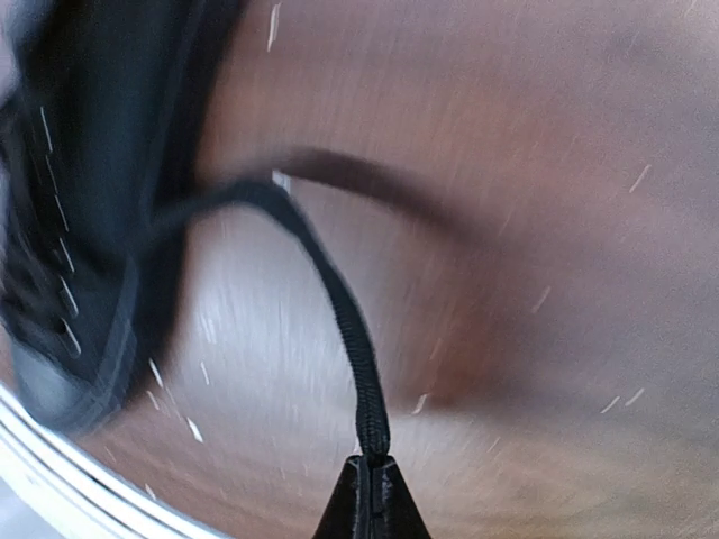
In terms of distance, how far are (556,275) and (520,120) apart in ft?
0.184

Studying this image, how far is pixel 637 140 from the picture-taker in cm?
11.3

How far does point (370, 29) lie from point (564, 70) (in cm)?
7.4

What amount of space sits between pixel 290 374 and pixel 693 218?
0.570ft

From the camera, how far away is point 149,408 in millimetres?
159

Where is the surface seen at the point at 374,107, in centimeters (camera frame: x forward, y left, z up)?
(12.8, -0.3, 5.7)

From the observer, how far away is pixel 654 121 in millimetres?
110

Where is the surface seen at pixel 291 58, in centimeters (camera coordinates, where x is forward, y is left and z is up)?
(13.0, 2.8, 8.0)

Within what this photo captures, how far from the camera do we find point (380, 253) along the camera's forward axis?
133 millimetres

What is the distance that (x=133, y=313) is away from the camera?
12.9cm

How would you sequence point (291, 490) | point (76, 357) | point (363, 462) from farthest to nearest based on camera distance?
1. point (291, 490)
2. point (76, 357)
3. point (363, 462)

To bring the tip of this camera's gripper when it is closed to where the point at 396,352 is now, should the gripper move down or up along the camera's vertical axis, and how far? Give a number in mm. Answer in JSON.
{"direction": "up", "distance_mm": 24}

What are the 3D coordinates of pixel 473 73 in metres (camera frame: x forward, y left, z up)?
(0.121, -0.039, 0.069)

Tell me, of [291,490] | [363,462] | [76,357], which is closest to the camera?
[363,462]

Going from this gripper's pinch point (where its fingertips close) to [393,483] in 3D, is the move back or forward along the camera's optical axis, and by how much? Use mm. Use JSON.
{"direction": "back", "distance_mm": 17}

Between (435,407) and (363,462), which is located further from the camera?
(435,407)

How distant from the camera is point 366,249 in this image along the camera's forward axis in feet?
0.438

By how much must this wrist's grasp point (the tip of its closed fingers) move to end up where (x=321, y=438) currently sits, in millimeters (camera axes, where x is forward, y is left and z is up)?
(52, 19, -16)

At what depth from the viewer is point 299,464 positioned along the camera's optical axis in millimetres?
148

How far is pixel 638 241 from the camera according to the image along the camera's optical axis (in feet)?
0.383

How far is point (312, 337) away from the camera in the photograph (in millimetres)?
140

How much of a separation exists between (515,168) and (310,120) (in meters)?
0.075

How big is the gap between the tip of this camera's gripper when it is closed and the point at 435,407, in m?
0.050

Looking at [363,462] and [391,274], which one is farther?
[391,274]

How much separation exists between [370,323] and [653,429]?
0.133m

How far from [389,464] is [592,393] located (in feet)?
0.305
